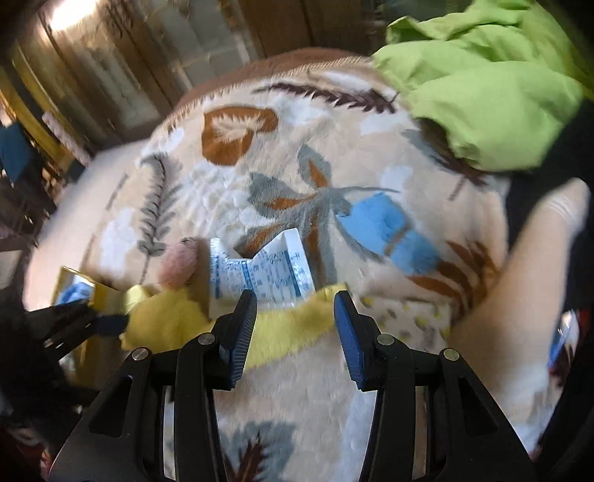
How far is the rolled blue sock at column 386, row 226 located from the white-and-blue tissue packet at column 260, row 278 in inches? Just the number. 3.8
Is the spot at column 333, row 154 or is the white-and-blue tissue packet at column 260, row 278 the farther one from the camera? spot at column 333, row 154
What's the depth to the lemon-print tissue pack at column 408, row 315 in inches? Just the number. 5.2
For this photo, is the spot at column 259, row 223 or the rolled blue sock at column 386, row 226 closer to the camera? rolled blue sock at column 386, row 226
